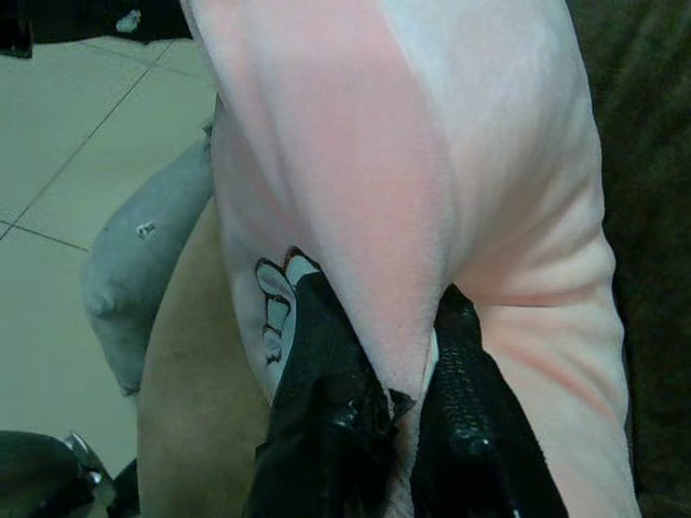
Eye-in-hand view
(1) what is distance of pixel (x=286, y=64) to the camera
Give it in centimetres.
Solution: 7.9 cm
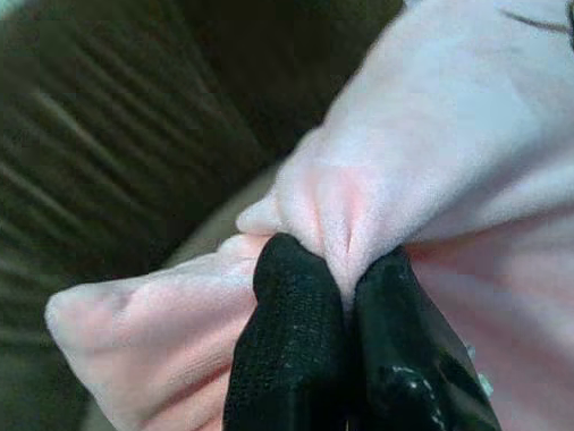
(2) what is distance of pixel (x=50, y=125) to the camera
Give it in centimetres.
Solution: 57.4 cm
